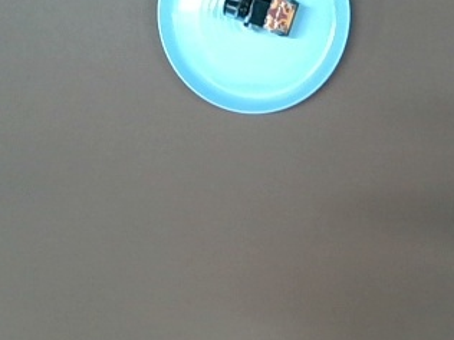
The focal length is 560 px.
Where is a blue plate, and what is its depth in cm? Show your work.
Pixel: (244, 69)
Edge pixels: (158, 13), (349, 13)
Size in the image = 349 - 158 = 191 px
Actual size: about 18.4 cm
Depth = focal length * actual size / size in the image = 560 * 18.4 / 191 = 53.9 cm
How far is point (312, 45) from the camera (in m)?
0.544
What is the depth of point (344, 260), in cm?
60.3
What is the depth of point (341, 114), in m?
0.566
